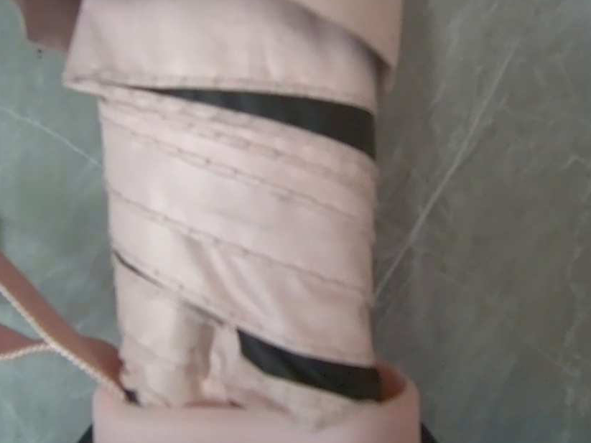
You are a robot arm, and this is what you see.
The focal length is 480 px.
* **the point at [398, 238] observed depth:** 117 millimeters.
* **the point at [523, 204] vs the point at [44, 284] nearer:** The point at [44, 284].
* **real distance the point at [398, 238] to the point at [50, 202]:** 78 millimeters.
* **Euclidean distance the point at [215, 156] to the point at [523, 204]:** 94 millimeters.
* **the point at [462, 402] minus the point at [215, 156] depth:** 62 millimeters.
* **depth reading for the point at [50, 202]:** 96 millimeters.
